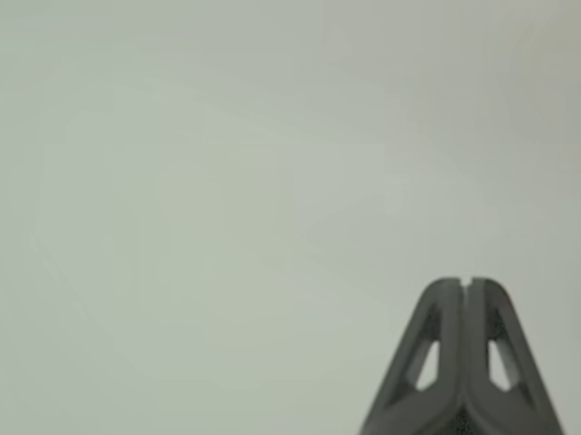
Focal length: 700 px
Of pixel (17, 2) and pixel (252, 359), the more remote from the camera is pixel (252, 359).
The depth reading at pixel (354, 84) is 66 cm.
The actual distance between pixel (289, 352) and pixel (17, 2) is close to 44 cm.
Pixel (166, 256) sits 79 cm from the camera.
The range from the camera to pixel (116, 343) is 86 cm.
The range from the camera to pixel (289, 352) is 83 cm.
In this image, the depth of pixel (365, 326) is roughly 80 cm.
